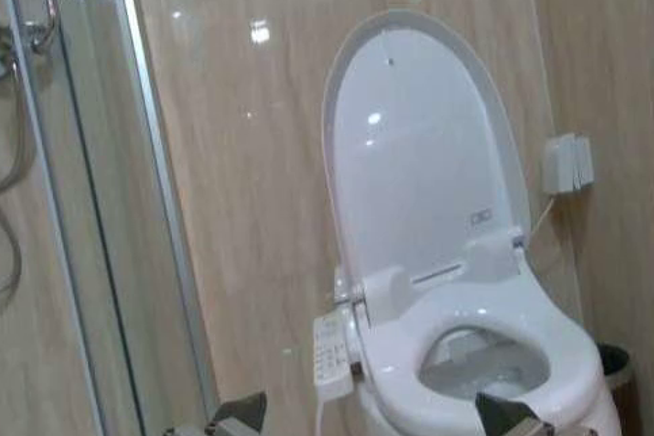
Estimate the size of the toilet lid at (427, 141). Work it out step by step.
Actual size ≈ 39.0 cm
Edges: (325, 159), (509, 127)
Apparent size = √((509 - 325)² + (159 - 127)²) = 187 px
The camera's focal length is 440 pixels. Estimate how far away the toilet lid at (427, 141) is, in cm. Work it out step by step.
Distance from the camera = focal length · actual size / apparent size = 440 · 39.0 / 187 = 91.8 cm
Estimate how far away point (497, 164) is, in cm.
94.4
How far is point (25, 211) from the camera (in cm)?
114.0
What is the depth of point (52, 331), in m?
1.145
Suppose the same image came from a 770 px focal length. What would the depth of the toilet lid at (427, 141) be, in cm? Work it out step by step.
Distance from the camera = focal length · actual size / apparent size = 770 · 39.0 / 187 = 160.6 cm
